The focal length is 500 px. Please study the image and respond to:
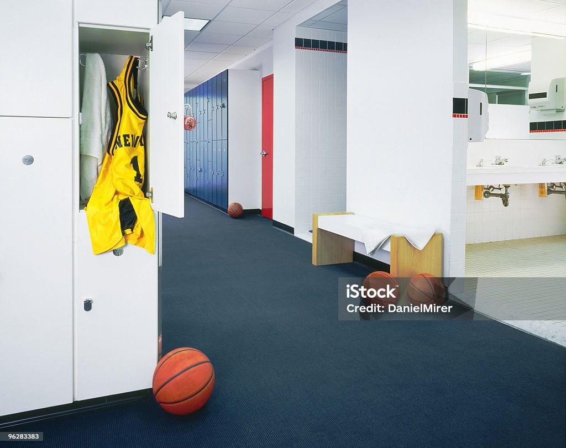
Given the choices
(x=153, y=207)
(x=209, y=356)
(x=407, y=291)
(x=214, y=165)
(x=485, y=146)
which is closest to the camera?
(x=153, y=207)

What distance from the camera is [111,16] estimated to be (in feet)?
6.59

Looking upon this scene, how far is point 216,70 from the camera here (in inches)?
410

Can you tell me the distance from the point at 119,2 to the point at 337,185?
484cm

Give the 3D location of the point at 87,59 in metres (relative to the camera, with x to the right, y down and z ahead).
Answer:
(-0.85, -0.71, 2.16)

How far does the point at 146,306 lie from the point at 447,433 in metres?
1.34

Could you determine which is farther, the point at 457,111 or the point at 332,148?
the point at 332,148

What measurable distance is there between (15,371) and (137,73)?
53.5 inches

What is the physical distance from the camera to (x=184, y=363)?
6.76ft

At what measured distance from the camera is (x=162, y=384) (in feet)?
6.59

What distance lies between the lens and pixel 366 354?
106 inches

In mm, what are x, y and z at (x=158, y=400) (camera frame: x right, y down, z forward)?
(-502, 713, 2023)

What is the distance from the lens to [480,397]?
2.21 metres

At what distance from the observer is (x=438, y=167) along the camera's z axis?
3.75m

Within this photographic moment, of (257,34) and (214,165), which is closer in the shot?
(257,34)

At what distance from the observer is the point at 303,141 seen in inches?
251

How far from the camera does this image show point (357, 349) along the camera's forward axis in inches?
109

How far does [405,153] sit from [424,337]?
1716 millimetres

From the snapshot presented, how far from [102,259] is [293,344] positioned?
1.21m

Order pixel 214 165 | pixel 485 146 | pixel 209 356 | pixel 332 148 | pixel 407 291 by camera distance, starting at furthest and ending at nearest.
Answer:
pixel 214 165
pixel 332 148
pixel 485 146
pixel 407 291
pixel 209 356

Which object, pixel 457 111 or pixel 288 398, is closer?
pixel 288 398

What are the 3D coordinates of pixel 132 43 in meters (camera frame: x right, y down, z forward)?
(-0.68, -0.82, 2.28)

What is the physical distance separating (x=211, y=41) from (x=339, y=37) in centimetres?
214
